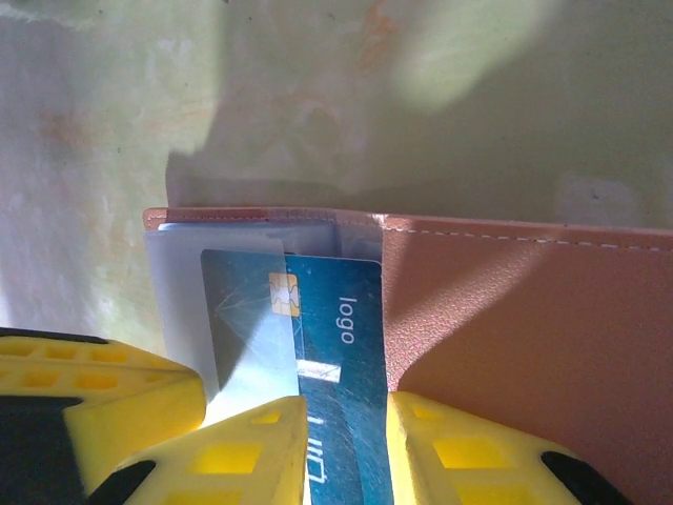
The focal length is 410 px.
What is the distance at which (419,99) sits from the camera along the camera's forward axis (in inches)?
3.37

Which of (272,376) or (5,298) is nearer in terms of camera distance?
(272,376)

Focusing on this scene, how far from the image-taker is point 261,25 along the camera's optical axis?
0.105m

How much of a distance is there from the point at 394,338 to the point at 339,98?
0.186 feet

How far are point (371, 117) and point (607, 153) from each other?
4.7 centimetres

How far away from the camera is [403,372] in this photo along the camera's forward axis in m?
0.088

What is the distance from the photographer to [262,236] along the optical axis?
99 millimetres

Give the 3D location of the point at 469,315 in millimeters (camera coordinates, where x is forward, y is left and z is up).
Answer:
(76, -24, -12)

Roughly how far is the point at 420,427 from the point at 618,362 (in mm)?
34

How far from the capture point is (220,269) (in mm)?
110

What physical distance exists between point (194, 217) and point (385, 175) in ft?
0.225

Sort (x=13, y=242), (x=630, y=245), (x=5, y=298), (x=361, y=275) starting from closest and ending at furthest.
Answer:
(x=630, y=245) < (x=361, y=275) < (x=13, y=242) < (x=5, y=298)

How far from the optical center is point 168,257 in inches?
4.74

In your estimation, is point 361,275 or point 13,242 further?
point 13,242

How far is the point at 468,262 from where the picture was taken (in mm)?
75

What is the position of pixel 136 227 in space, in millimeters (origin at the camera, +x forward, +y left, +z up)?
(165, 82, 10)

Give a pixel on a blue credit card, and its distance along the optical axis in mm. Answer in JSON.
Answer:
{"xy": [338, 316], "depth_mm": 94}

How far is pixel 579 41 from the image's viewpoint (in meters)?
0.067
